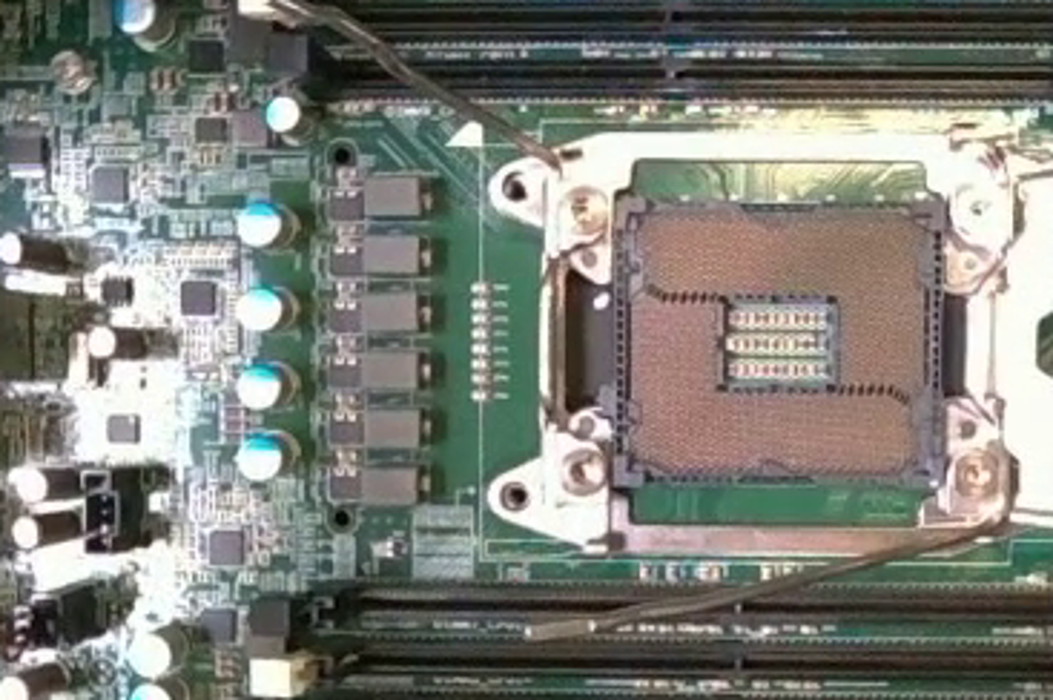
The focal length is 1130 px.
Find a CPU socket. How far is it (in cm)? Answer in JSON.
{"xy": [822, 342], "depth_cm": 20.5}
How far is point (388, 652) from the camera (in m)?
0.206
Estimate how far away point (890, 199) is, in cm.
20.5
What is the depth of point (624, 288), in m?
0.204
